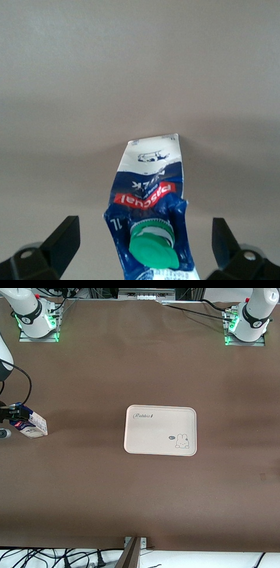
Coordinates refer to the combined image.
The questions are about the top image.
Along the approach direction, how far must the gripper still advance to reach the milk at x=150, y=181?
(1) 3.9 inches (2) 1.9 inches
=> (2) 1.9 inches
